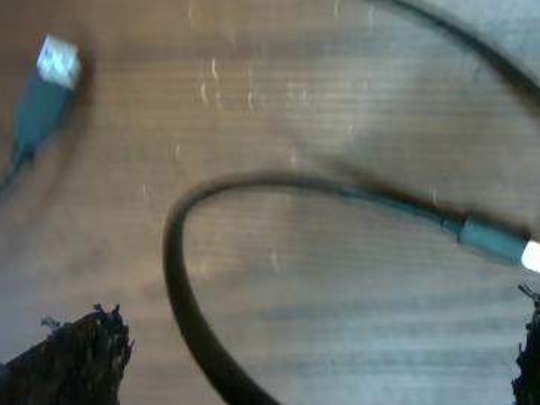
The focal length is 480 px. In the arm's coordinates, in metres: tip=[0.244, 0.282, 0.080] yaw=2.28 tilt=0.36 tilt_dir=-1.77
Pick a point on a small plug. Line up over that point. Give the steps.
Small plug: pixel (497, 244)
Where the gripper would land: (384, 224)
Error right in the image ≈ 0.041 m
Error up in the image ≈ -0.005 m
Image right, in the arm's axes = (cos(yaw), sin(yaw)) = (cos(2.28), sin(2.28)) = (-0.651, 0.759)
Image up, in the arm's axes = (-sin(yaw), cos(yaw)) = (-0.759, -0.651)
Move = error right · image right + error up · image up = 0.041 · (-0.651, 0.759) + (-0.005) · (-0.759, -0.651) = (-0.023, 0.034) m
Target = tip + move = (0.244, 0.282) + (-0.023, 0.034) = (0.221, 0.316) m
Distance to move = √((-0.023)² + 0.034²) = 0.041 m
Lined up already (within 0.02 m)? 0.041 ≥ 0.02, so no
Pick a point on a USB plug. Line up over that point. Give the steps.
USB plug: pixel (46, 87)
Where the gripper would land: (384, 224)
Error right in the image ≈ -0.143 m
Error up in the image ≈ 0.051 m
Image right, in the arm's axes = (cos(yaw), sin(yaw)) = (cos(2.28), sin(2.28)) = (-0.651, 0.759)
Image up, in the arm's axes = (-sin(yaw), cos(yaw)) = (-0.759, -0.651)
Move = error right · image right + error up · image up = -0.143 · (-0.651, 0.759) + 0.051 · (-0.759, -0.651) = (0.054, -0.142) m
Target = tip + move = (0.244, 0.282) + (0.054, -0.142) = (0.298, 0.140) m
Distance to move = √(0.054² + (-0.142)²) = 0.152 m
Lined up already (within 0.02 m)? 0.152 ≥ 0.02, so no
